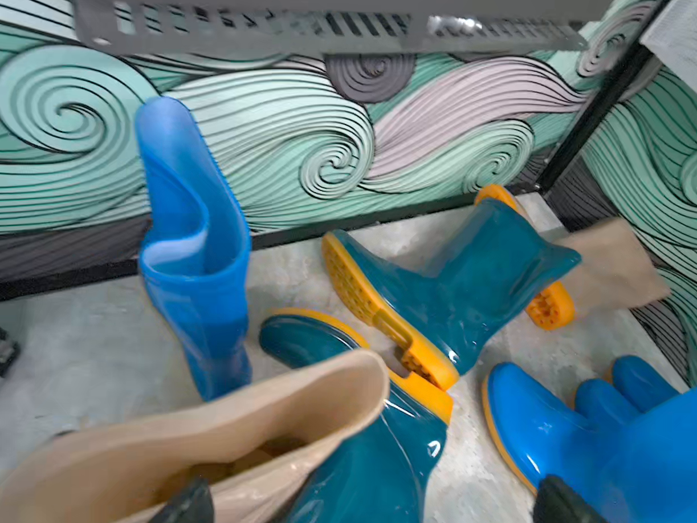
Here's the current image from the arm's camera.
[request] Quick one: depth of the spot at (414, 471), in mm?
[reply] 387 mm
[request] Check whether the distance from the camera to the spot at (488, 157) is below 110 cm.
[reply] yes
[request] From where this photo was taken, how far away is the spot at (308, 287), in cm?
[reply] 55 cm
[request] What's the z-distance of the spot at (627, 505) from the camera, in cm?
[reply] 33 cm
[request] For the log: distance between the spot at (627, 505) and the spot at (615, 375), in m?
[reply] 0.23 m
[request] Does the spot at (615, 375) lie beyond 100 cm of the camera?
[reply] no
